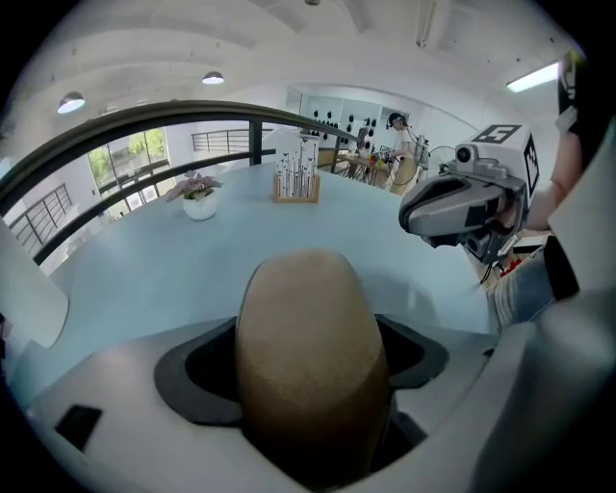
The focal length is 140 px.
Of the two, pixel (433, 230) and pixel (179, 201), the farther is pixel (179, 201).
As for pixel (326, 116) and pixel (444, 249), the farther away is pixel (326, 116).
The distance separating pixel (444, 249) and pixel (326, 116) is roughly 228.6 inches.
